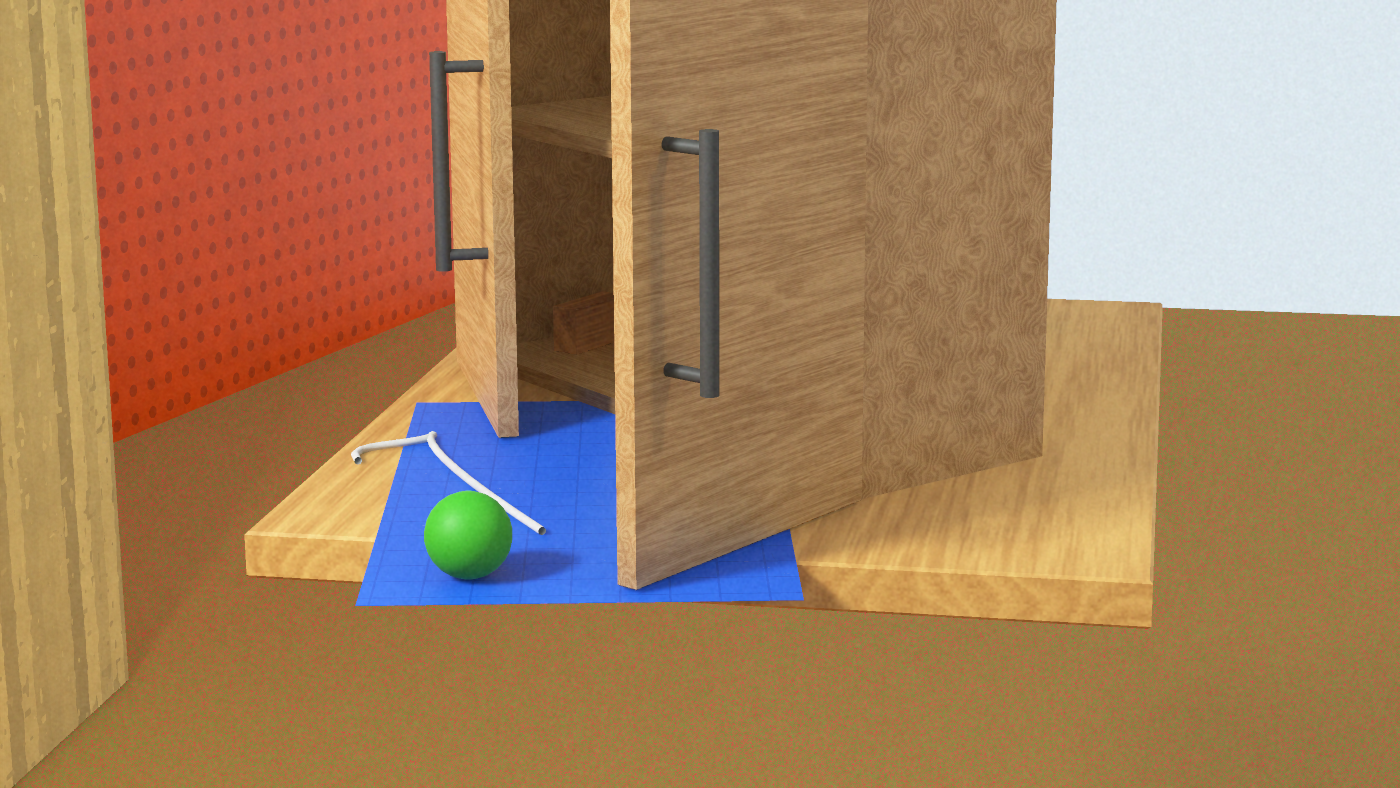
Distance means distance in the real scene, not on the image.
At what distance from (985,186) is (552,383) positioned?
1.307 ft

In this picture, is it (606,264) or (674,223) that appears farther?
(606,264)

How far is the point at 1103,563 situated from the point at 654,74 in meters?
0.39

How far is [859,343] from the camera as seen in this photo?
1.57 meters

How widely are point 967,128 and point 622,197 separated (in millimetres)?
306

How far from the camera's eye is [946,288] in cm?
162.1

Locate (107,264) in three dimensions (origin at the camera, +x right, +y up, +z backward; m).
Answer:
(-1.145, 0.250, -4.963)

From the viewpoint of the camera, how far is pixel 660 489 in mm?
1444

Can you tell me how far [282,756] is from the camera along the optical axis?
3.53m

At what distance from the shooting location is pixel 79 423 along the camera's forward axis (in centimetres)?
358.6

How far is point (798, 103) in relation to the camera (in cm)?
148.6

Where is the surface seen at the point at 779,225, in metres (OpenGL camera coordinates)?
(0.046, 0.098, -1.491)

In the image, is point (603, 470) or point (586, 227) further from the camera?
point (586, 227)

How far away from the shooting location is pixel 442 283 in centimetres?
615.2

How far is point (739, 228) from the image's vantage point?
1462 mm

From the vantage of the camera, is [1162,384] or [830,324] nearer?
[830,324]

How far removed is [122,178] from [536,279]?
319.2 cm

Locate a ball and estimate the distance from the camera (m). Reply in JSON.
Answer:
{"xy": [468, 535], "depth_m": 1.440}
